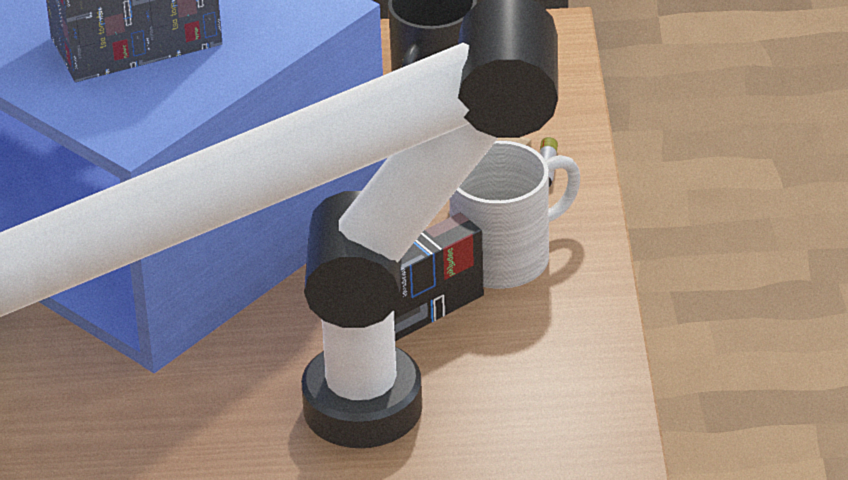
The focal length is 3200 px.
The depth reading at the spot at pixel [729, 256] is twelve feet.
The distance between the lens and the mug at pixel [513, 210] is eight feet.
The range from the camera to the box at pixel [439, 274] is eight feet.
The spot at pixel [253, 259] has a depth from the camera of eight feet.
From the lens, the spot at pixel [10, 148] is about nine feet away.
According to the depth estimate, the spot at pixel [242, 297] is eight feet from the camera.
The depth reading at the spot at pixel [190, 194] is seven feet.
